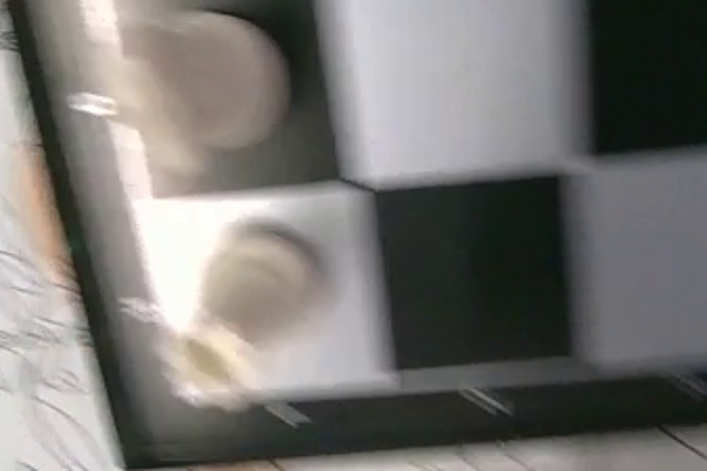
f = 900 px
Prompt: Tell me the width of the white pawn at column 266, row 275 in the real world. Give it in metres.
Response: 0.014

